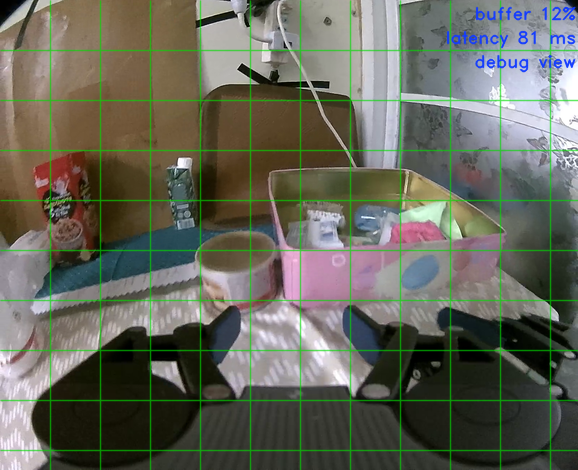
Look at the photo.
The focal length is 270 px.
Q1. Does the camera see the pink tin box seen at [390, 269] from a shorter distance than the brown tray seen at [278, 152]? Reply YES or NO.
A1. YES

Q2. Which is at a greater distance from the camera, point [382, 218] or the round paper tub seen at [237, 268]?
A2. In this photo, of point [382, 218] and the round paper tub seen at [237, 268], the more distant one is point [382, 218].

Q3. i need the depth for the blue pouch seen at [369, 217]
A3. The camera is separated from the blue pouch seen at [369, 217] by 0.390 meters.

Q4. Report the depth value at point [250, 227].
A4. The depth of point [250, 227] is 0.443 meters.

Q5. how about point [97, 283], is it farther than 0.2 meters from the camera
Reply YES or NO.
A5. YES

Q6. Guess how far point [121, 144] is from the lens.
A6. The range from the camera to point [121, 144] is 0.400 meters.

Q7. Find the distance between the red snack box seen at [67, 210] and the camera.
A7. Looking through the camera, the red snack box seen at [67, 210] is about 0.311 meters away.

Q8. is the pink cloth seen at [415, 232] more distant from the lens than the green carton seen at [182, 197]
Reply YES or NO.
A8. NO

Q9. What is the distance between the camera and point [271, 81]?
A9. The picture puts point [271, 81] at a depth of 0.479 meters.

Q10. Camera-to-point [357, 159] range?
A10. In this image, the depth of point [357, 159] is roughly 0.625 meters.

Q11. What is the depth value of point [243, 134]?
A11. From the look of it, point [243, 134] is 0.489 meters from the camera.

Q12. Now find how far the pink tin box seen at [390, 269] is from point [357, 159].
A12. As the crow flies, point [357, 159] to the pink tin box seen at [390, 269] is 0.447 meters.

